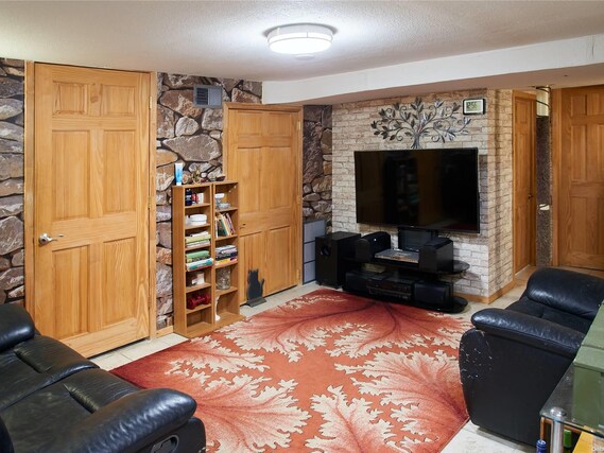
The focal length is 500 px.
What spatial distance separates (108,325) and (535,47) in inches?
146

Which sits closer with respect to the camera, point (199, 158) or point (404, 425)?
point (404, 425)

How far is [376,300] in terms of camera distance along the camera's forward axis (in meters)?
5.13

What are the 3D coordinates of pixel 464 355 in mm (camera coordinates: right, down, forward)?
(840, 671, 2611)

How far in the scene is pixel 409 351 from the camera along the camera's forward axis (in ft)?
12.6

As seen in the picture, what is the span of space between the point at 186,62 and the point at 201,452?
2.73 meters

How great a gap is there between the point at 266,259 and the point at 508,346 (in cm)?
316

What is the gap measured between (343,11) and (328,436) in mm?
2196

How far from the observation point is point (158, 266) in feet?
13.7

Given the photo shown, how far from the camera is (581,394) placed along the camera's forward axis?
156 cm

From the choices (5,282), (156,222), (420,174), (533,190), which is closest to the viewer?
(5,282)

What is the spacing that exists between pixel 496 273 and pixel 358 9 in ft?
11.5

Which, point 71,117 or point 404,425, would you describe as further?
point 71,117

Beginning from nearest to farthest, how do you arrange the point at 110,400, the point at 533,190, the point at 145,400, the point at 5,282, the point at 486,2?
the point at 145,400
the point at 110,400
the point at 486,2
the point at 5,282
the point at 533,190

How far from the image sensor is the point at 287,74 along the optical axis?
4451mm

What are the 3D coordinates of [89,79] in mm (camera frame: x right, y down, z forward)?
(-1549, -1076, 3609)

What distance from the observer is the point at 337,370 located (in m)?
3.51

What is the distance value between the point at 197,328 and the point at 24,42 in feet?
8.39

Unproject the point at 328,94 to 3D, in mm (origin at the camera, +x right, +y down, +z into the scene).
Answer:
(244, -1217, 4629)

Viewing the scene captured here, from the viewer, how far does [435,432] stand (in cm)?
274

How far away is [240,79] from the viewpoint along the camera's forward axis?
182 inches

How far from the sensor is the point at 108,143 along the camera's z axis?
376 cm

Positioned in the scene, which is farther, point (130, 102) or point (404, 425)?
point (130, 102)
